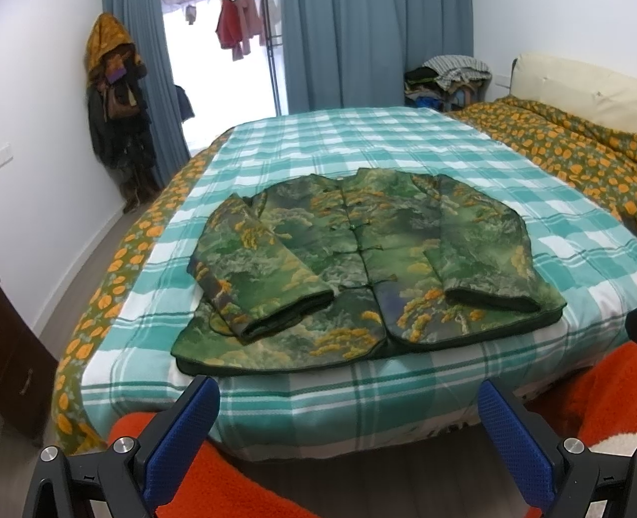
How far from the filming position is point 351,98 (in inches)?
96.05

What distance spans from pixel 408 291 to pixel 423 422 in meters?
0.185

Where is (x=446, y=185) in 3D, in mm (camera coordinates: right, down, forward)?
(276, -168, 628)

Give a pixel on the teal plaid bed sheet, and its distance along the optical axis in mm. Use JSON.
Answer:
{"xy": [350, 150], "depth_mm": 1095}

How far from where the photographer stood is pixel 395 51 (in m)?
2.161

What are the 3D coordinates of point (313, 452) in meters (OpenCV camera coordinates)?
(-0.012, 0.257, 0.357)

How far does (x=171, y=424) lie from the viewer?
8.1cm

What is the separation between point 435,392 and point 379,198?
0.463 m

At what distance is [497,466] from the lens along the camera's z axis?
0.564m

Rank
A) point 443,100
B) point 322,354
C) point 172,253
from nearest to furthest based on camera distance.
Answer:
point 322,354
point 172,253
point 443,100

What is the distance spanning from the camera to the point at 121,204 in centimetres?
243.9

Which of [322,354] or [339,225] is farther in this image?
[339,225]

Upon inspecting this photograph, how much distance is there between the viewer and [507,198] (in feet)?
2.369

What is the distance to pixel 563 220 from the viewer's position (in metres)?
0.604

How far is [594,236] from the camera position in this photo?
529 millimetres

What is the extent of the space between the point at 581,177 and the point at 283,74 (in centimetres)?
238.8

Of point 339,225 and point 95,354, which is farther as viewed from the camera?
point 339,225

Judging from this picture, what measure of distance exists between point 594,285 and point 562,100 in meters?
1.341
